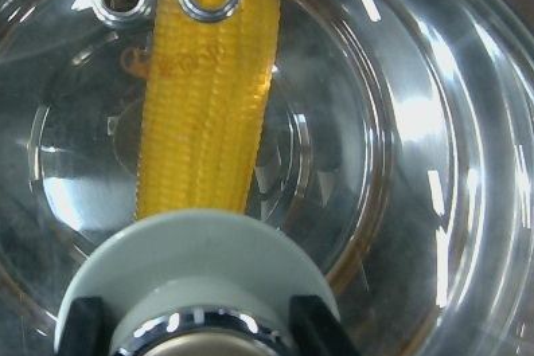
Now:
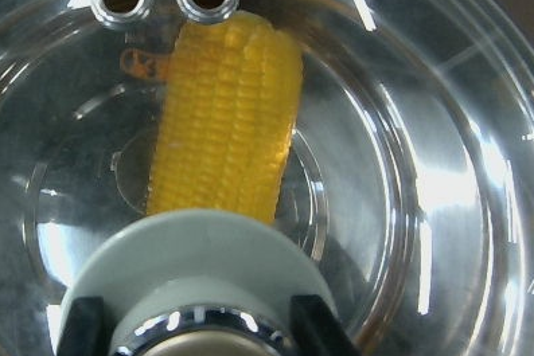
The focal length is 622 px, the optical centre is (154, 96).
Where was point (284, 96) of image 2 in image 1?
[265, 32]
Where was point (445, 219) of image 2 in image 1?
[417, 139]
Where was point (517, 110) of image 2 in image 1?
[478, 34]
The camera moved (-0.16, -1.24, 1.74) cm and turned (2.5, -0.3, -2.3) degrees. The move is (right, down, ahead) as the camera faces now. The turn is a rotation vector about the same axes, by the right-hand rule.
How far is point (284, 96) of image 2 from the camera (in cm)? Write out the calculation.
Same point in image 1: (265, 32)
Lens distortion: small
Corrected for the turn = (265, 32) rotated by (-2.5, 0.3, 2.3) degrees = (270, 64)
Shift in y = 64 - 96 = -32 px
Pixels from centre = 64 - 96 = -32 px
Depth = (focal length * move down - pixels from centre * move ahead) / shift = (622 * (-1.24) - (-32) * 1.74) / (-32) = (-771.28 - (-55.68)) / (-32) = -715.6 / (-32) = 22.4 cm
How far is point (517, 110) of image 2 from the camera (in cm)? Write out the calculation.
Same point in image 1: (478, 34)
Lens distortion: small
Corrected for the turn = (478, 34) rotated by (-2.5, 0.3, 2.3) degrees = (483, 74)
Shift in y = 74 - 110 = -36 px
Pixels from centre = 74 - 96 = -22 px
Depth = (focal length * move down - pixels from centre * move ahead) / shift = (622 * (-1.24) - (-22) * 1.74) / (-36) = (-771.28 - (-38.28)) / (-36) = -733 / (-36) = 20.4 cm
